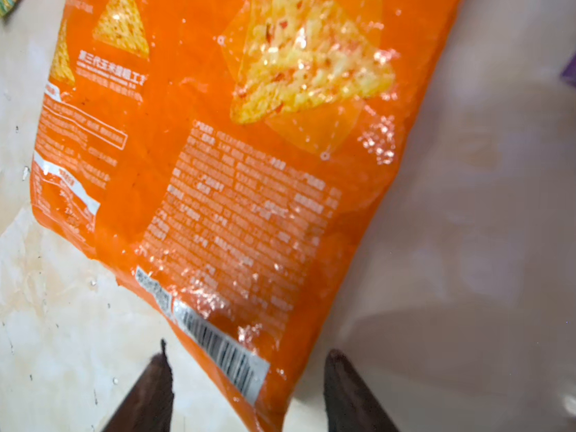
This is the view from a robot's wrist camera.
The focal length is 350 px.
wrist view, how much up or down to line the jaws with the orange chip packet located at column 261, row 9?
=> 3.3 inches up.
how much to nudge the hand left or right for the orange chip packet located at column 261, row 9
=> It's 0.2 inches to the right.
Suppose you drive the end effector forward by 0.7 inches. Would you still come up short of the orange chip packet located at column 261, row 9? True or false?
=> True
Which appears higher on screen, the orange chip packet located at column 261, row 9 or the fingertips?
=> In the 2D image, the orange chip packet located at column 261, row 9 appears higher than the fingertips.
